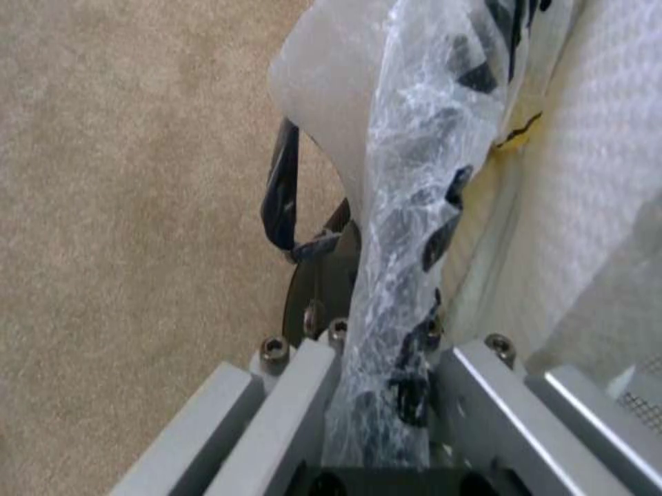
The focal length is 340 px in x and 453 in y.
Find the depth of pixel (186, 167). Reply in plain English.
Somewhere near 17.2 inches.
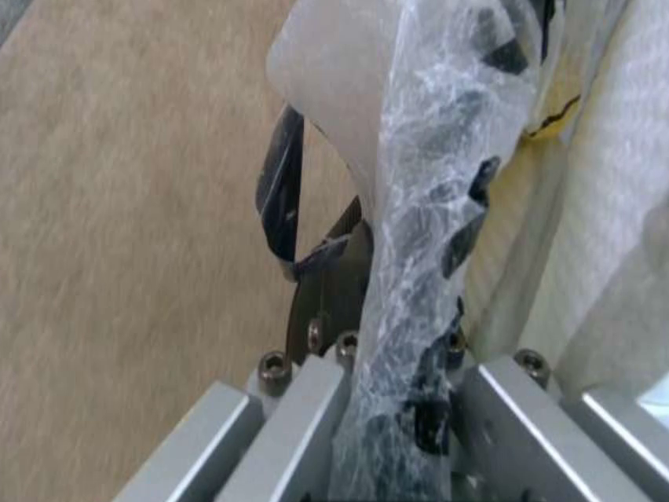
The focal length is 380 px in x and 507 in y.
Find the depth of pixel (593, 476). Reply in plain English.
Somewhere near 2.6 inches.
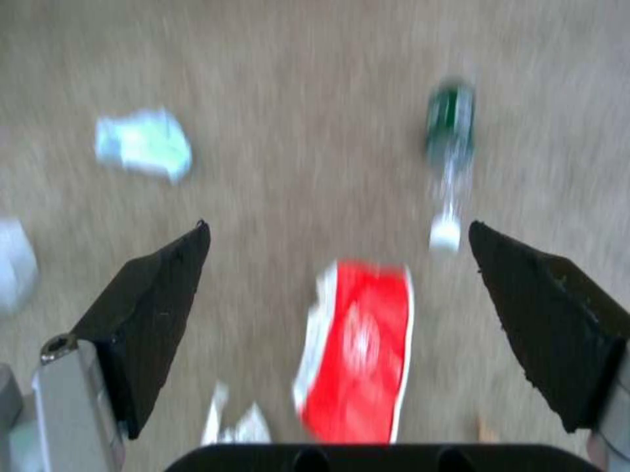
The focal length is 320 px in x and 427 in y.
Find the depth of pixel (399, 32). Reply in plain English.
Somewhere near 18.6 inches.
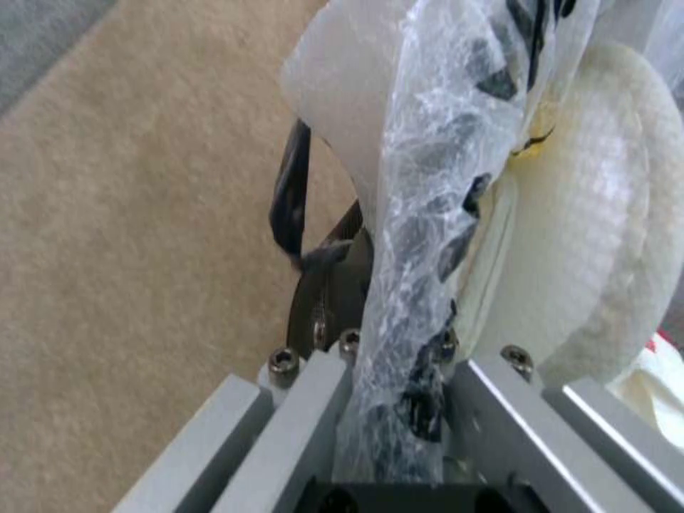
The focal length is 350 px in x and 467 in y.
Find the depth of pixel (255, 330). Reply in plain English.
Somewhere near 13.8 inches.
